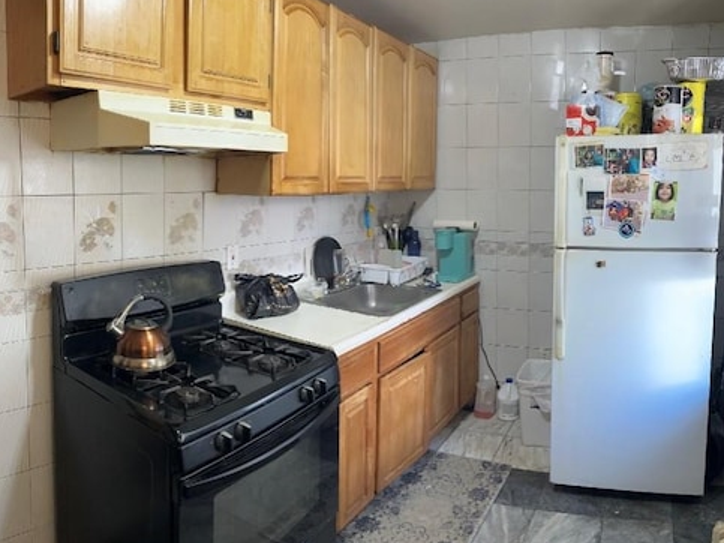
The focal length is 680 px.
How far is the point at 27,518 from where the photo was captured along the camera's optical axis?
6.74 feet

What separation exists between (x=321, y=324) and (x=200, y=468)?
38.1 inches

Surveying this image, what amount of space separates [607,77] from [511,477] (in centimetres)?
177

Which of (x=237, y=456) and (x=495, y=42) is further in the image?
(x=495, y=42)

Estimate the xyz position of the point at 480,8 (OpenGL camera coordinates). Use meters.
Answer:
(0.54, 1.20, -3.13)

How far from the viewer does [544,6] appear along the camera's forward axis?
310cm

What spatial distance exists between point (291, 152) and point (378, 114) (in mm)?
766

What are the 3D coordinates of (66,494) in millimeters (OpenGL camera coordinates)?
(-893, -673, -2042)

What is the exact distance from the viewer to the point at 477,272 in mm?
3842

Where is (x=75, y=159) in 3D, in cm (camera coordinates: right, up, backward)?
(-88, 34, -208)

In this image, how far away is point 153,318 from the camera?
2229 millimetres

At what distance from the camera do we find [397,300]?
10.7 ft

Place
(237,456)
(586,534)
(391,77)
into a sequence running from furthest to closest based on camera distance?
1. (391,77)
2. (586,534)
3. (237,456)

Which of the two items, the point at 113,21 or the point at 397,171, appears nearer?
the point at 113,21

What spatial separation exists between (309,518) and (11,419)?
94 cm

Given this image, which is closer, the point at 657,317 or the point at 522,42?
the point at 657,317

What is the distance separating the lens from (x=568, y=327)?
2.79 meters

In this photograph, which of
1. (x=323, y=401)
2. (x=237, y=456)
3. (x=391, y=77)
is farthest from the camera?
(x=391, y=77)

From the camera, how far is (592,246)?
272 cm

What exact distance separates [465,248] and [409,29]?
1176 mm

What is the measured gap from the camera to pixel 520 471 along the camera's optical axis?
3.07 m

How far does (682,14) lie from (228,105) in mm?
2269

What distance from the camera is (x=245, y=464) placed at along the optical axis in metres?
1.77
